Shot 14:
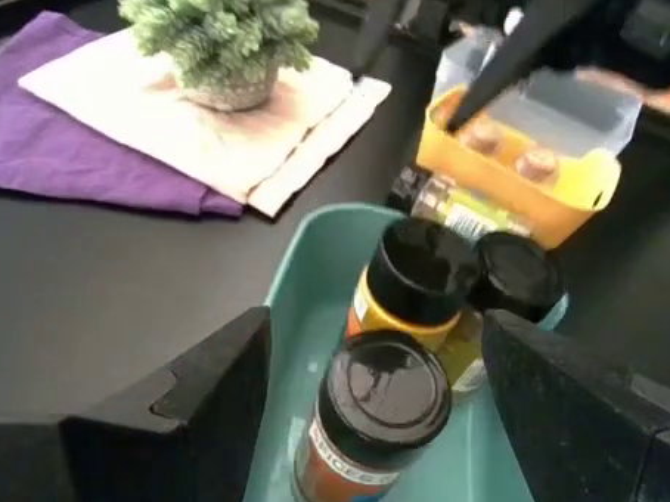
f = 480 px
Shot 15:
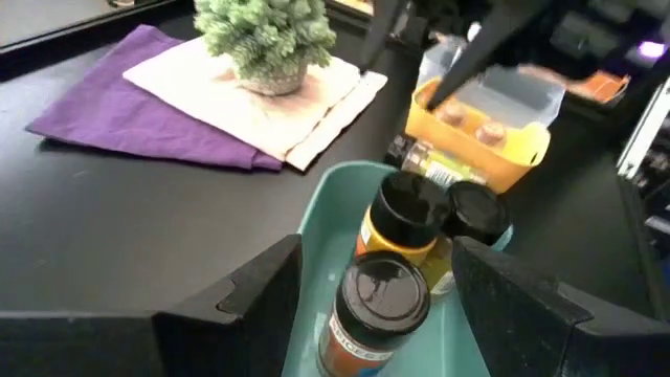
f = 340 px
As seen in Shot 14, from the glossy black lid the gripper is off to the left.
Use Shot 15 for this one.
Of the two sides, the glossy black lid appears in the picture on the right.
